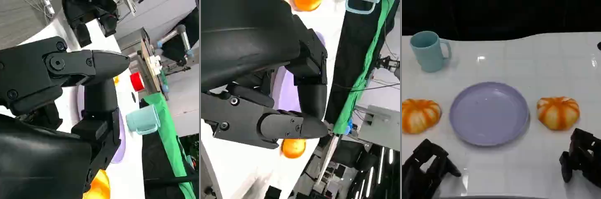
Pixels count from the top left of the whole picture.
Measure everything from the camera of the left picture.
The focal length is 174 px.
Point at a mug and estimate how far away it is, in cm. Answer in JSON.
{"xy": [143, 120], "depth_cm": 55.6}
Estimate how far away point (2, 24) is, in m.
1.09
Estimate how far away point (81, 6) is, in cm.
27.7
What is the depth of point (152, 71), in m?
1.92
